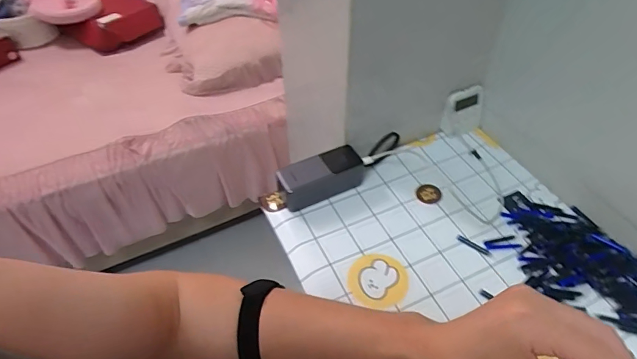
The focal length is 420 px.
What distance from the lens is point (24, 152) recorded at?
122.8cm

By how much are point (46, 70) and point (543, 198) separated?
4.776 feet

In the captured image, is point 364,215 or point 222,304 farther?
point 364,215

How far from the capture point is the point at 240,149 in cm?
116.9

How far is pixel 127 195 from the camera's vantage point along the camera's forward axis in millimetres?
1106

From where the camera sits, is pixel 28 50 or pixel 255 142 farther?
pixel 28 50

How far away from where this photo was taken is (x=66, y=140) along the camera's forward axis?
1.256 m

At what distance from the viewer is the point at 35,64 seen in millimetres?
1352

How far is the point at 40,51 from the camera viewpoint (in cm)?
137.3

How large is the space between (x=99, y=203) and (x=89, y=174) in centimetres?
8.5

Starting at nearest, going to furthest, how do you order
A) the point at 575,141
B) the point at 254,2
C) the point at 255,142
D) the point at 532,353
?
the point at 532,353 → the point at 575,141 → the point at 255,142 → the point at 254,2

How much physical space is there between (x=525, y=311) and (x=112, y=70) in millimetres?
1453

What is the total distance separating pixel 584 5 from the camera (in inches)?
21.39

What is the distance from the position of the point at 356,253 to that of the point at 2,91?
128.3cm

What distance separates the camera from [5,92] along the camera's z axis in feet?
4.188

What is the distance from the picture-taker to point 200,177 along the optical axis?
1.167 metres

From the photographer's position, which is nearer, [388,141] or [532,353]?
[532,353]

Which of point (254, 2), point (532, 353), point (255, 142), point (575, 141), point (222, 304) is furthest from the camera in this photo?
point (254, 2)

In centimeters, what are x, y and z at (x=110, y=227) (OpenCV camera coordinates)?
(-56.8, 13.1, 114.4)

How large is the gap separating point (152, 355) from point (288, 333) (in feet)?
0.368

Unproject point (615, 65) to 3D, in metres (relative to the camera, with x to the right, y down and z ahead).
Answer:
(0.392, -0.150, 0.553)

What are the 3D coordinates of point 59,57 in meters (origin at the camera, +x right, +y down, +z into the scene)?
(-0.858, -0.405, 1.387)

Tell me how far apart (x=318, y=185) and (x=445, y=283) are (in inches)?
8.81
